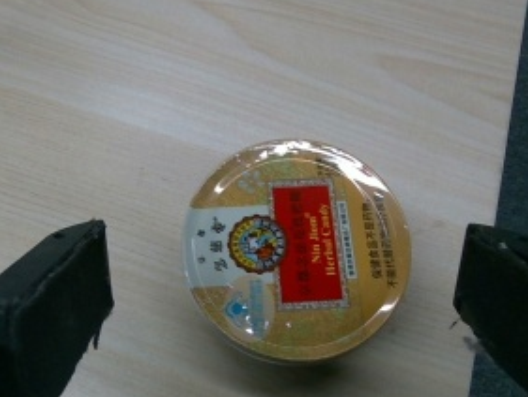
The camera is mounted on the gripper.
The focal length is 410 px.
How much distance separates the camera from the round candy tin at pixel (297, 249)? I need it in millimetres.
123 mm
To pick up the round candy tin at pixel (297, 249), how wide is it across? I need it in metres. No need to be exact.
0.07 m
